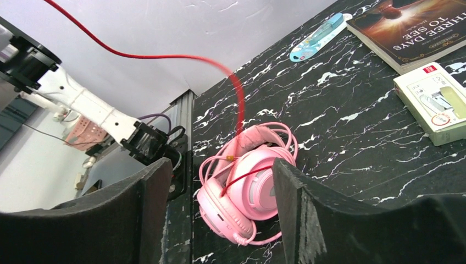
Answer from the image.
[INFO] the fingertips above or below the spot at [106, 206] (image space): above
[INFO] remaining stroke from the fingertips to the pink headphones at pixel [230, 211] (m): 0.04
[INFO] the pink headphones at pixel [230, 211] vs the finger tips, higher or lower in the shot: lower
